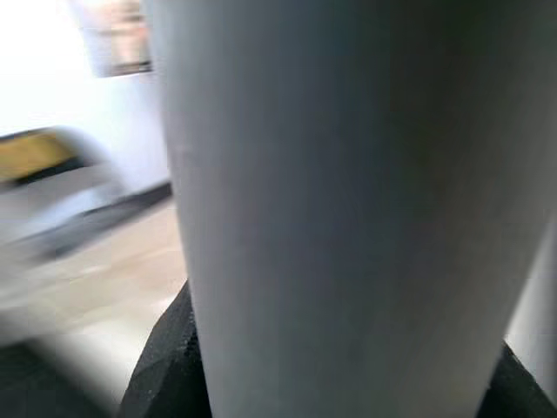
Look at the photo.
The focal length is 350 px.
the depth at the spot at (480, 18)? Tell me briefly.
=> Depth: 3.6 cm.
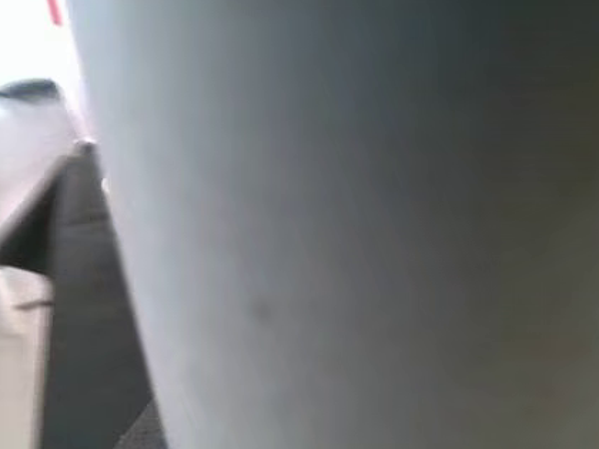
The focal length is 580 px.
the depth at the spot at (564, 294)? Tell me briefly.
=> Depth: 4.4 cm.
